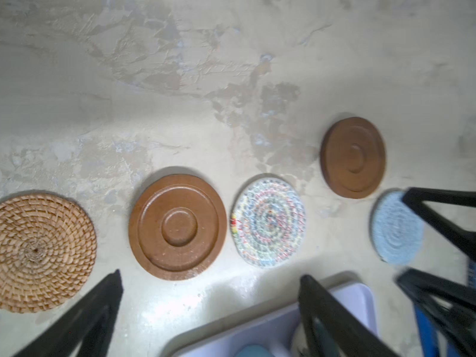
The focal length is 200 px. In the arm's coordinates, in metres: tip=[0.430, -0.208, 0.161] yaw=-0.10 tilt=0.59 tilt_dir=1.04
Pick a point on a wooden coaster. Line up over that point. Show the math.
Wooden coaster: pixel (177, 227)
Spot straight below the gripper: (180, 229)
Error right in the picture ~ -0.003 m
Error up in the picture ~ 0.003 m
Picture right, in the arm's axes = (cos(yaw), sin(yaw)) = (cos(-0.10), sin(-0.10)) = (0.995, -0.100)
Picture up, in the arm's axes = (-sin(yaw), cos(yaw)) = (0.100, 0.995)
Move = error right * picture right + error up * picture up = -0.003 * (0.995, -0.100) + 0.003 * (0.100, 0.995) = (-0.003, 0.003) m
New position = tip + move = (0.430, -0.208) + (-0.003, 0.003) = (0.427, -0.205) m
Length of the move = sqrt((-0.003)**2 + 0.003**2) = 0.004 m
Lined up before the move (within 0.02 m)? 0.004 < 0.02, so yes
